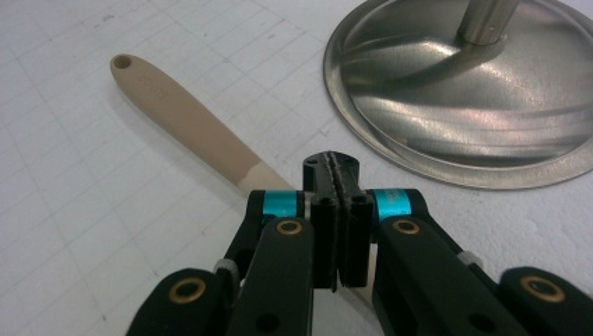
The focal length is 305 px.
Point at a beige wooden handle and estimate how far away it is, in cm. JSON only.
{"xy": [189, 126], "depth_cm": 14.5}
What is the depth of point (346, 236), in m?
0.074
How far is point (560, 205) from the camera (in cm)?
11.9
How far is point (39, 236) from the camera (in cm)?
13.8
